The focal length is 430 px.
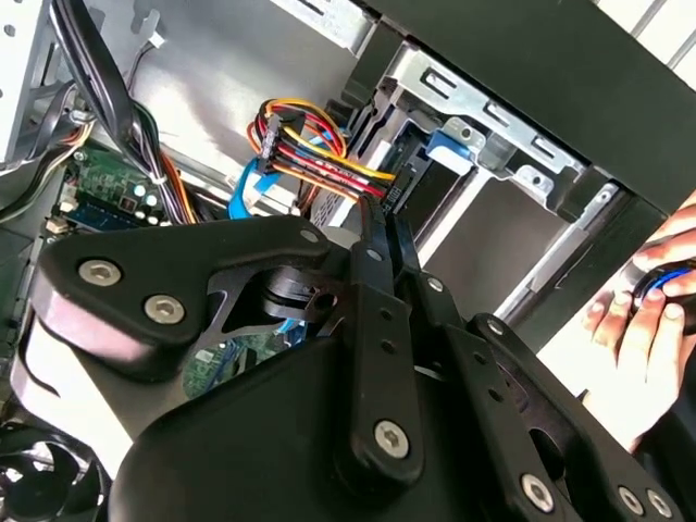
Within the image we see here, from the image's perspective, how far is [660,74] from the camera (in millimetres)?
136

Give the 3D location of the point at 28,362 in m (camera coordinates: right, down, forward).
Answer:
(-0.057, 0.019, 0.077)

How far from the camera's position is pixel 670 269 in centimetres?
35.6

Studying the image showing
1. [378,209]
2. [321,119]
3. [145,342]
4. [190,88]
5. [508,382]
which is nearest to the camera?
[145,342]

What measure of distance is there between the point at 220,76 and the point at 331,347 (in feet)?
0.84

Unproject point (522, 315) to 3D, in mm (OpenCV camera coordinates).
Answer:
(74, 25, 180)

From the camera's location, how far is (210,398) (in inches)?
2.65

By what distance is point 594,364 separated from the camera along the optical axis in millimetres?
421

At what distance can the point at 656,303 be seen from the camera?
0.36 meters

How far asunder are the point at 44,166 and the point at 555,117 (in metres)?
0.31

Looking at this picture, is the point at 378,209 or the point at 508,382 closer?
the point at 508,382

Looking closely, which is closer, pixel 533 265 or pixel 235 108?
pixel 533 265

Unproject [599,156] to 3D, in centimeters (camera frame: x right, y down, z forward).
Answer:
(8.7, -3.5, 14.7)

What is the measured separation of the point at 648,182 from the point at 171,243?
0.16 metres

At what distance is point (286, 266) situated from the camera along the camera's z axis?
0.11m

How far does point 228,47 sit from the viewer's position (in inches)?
11.00

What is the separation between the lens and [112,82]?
0.573 feet

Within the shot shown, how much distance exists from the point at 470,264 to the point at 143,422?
0.22 m

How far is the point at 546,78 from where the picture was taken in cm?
13.4

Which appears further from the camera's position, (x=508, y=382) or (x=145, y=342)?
(x=508, y=382)

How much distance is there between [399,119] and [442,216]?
4.3 cm

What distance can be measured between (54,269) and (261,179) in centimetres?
19.8

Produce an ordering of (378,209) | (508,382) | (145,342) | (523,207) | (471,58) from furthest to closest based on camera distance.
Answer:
(523,207) > (378,209) > (471,58) > (508,382) > (145,342)
